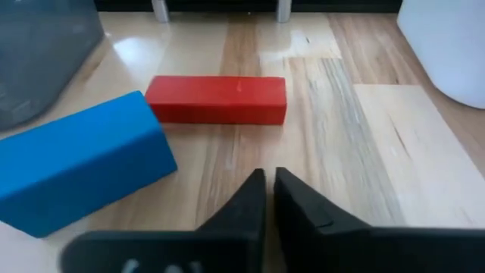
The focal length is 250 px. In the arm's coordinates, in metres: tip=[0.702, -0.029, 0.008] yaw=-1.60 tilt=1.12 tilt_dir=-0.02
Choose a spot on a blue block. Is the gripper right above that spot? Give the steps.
Blue block: pixel (76, 164)
Spot straight below the gripper: (269, 186)
Offset right in the image ≈ -0.071 m
Offset up in the image ≈ -0.008 m (measured parallel to the ground, though from here the point appears above the landing spot)
Image right, in the arm's axes = (cos(yaw), sin(yaw)) = (cos(-1.60), sin(-1.60)) = (-0.029, -1.000)
Image up, in the arm's axes = (-sin(yaw), cos(yaw)) = (1.000, -0.029)
Move = offset right × image right + offset up × image up = -0.071 × (-0.029, -1.000) + (-0.008) × (1.000, -0.029) = (-0.006, 0.071) m
Target = tip + move = (0.702, -0.029) + (-0.006, 0.071) = (0.696, 0.042) m
Length of the move = √((-0.006)² + 0.071²) = 0.071 m
Lined up (within 0.02 m)? 0.071 ≥ 0.02, so no
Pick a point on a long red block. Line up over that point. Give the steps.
Long red block: pixel (216, 98)
Spot straight below the gripper: (269, 186)
Offset right in the image ≈ -0.025 m
Offset up in the image ≈ 0.039 m
Image right, in the arm's axes = (cos(yaw), sin(yaw)) = (cos(-1.60), sin(-1.60)) = (-0.029, -1.000)
Image up, in the arm's axes = (-sin(yaw), cos(yaw)) = (1.000, -0.029)
Move = offset right × image right + offset up × image up = -0.025 × (-0.029, -1.000) + 0.039 × (1.000, -0.029) = (0.040, 0.024) m
Target = tip + move = (0.702, -0.029) + (0.040, 0.024) = (0.742, -0.005) m
Length of the move = √(0.040² + 0.024²) = 0.047 m
Lined up before the move (within 0.02 m)? 0.047 ≥ 0.02, so no
